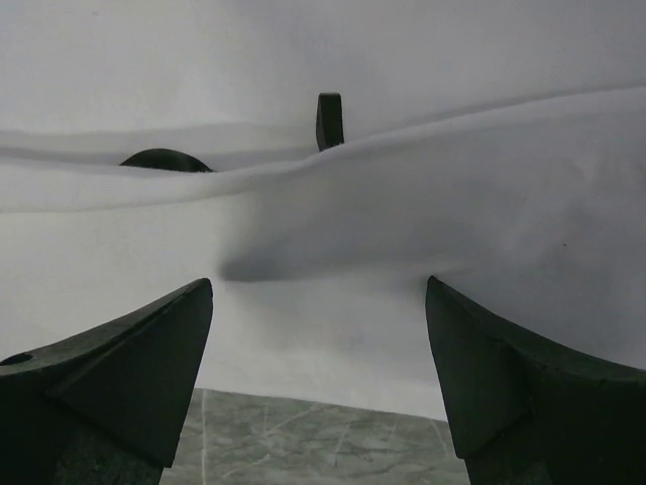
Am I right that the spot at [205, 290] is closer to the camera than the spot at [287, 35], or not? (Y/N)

N

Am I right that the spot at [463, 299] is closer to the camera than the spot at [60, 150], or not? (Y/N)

Y

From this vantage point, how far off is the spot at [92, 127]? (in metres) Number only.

0.142

